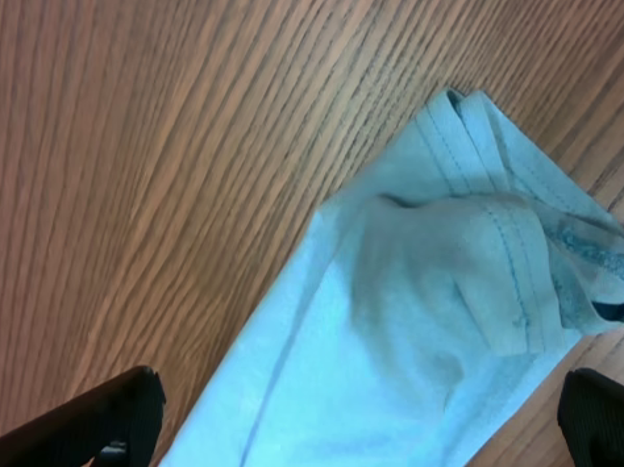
Say whether the arm needs to shift left or right to align with the cloth at [462, 263].
Right, judging by the image.
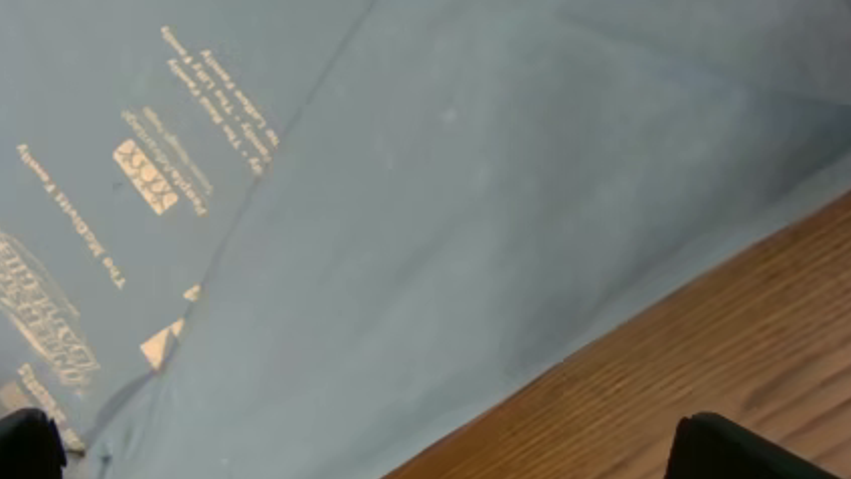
Say whether the arm needs to shift left or right to align with the T-shirt at [300, 119].
Left, judging by the image.
